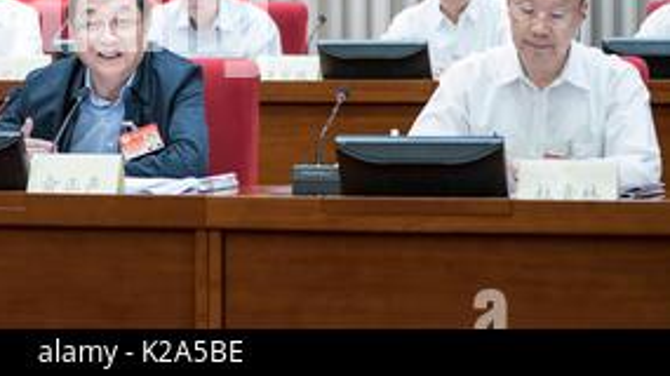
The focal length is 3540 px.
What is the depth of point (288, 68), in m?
10.344
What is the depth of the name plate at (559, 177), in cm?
554.7
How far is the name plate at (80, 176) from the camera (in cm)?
577.3
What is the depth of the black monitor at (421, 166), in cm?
543.0
